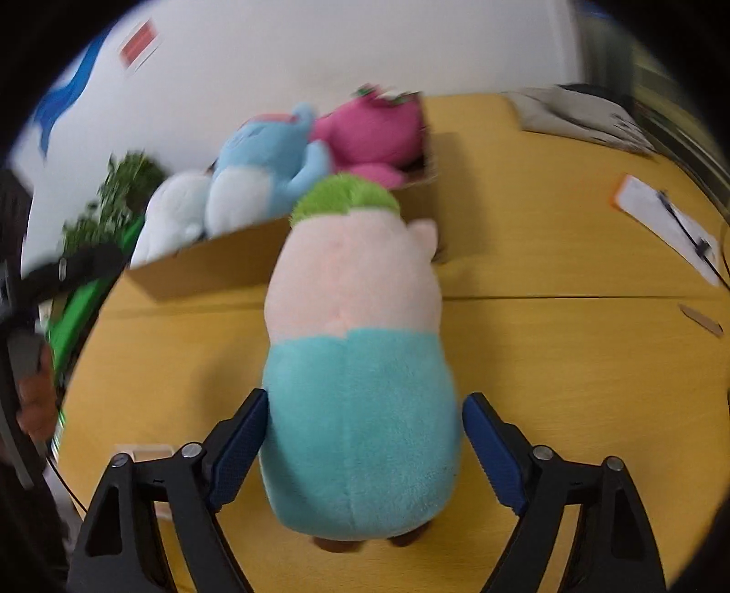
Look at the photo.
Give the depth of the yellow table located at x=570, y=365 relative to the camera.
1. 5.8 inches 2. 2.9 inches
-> 1.
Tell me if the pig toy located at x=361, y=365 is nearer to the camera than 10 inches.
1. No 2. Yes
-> 2.
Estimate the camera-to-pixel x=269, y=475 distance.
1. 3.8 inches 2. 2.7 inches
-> 1.
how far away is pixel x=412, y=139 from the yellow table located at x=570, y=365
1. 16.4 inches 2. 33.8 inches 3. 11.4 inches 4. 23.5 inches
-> 3.
